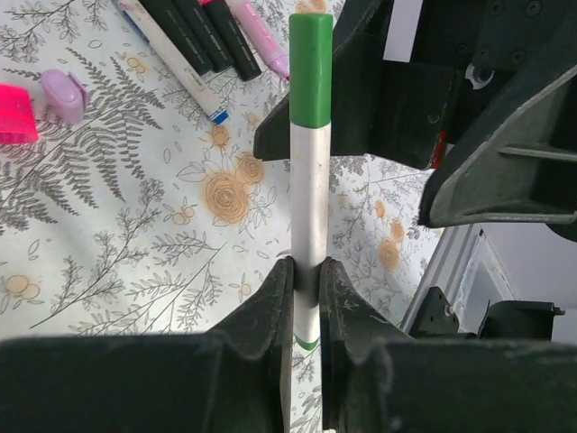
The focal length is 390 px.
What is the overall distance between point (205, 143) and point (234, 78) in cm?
8.3

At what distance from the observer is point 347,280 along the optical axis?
0.12 m

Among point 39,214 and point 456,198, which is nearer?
point 456,198

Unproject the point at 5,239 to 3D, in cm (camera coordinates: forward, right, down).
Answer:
(22.6, -15.7, 1.3)

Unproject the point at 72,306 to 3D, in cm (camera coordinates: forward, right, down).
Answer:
(23.7, -12.7, 5.3)

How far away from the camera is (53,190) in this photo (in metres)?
0.25

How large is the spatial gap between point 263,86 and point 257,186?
0.363 feet

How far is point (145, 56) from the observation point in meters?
0.31

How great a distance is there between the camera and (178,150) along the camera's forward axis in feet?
1.02

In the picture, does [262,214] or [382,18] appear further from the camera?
[262,214]

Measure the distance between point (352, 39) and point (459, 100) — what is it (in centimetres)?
6.0

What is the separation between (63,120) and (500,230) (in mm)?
641

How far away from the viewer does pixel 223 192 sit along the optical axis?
327 mm

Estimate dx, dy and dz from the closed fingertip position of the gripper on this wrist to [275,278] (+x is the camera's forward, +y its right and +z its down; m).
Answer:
(-0.029, -0.013, -0.001)

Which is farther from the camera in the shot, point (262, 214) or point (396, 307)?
point (396, 307)

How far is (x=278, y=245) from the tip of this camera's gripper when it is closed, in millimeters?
202

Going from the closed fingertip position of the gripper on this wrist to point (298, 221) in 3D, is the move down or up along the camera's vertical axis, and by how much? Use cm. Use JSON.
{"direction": "up", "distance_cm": 1.9}

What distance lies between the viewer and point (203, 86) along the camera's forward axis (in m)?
0.32

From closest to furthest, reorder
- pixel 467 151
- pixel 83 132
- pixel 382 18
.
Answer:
pixel 467 151 < pixel 382 18 < pixel 83 132

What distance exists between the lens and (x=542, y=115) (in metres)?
0.13

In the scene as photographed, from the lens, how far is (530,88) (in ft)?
0.37

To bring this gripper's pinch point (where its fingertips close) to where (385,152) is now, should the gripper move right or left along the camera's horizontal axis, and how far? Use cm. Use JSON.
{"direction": "right", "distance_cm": 4.3}

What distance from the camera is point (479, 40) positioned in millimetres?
162

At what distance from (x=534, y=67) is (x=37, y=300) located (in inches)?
10.34

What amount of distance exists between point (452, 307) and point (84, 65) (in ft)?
1.62

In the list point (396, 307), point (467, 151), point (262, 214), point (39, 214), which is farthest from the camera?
point (396, 307)

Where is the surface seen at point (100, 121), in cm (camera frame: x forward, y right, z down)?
(27.8, -12.9, -6.6)
